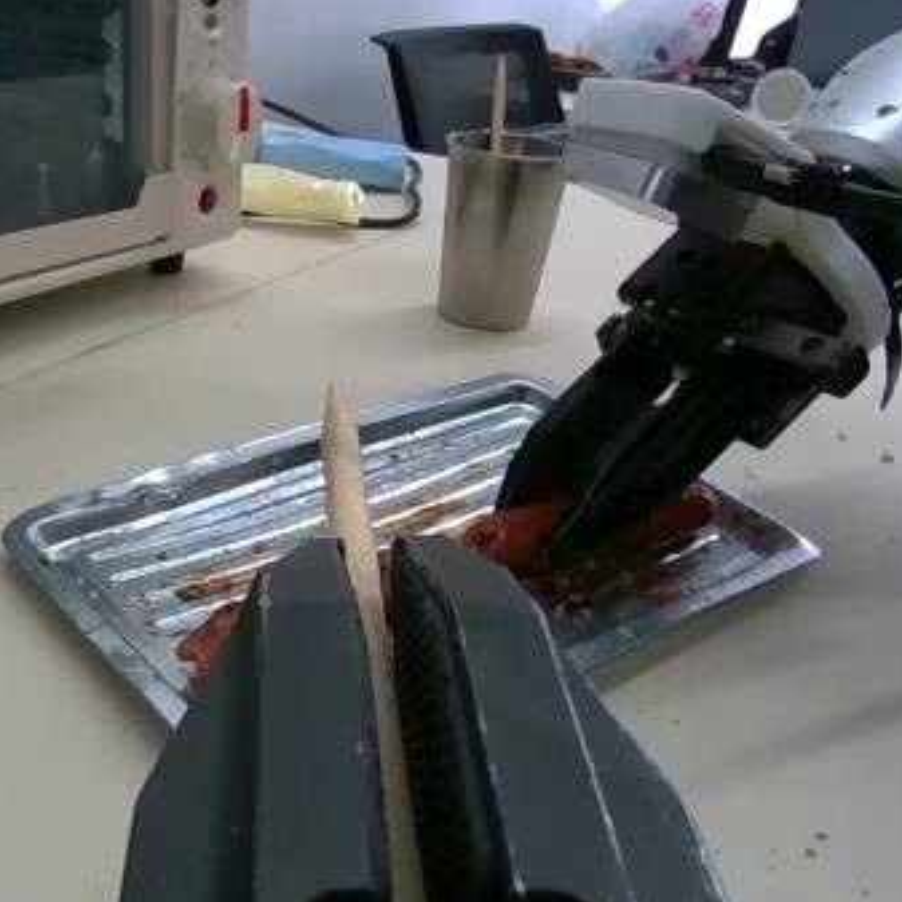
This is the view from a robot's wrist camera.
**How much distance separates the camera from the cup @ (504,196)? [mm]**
The cup @ (504,196) sits about 499 mm away.

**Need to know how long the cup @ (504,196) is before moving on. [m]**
0.101 m, roughly.

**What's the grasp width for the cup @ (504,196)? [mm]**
Best guess: 52 mm.

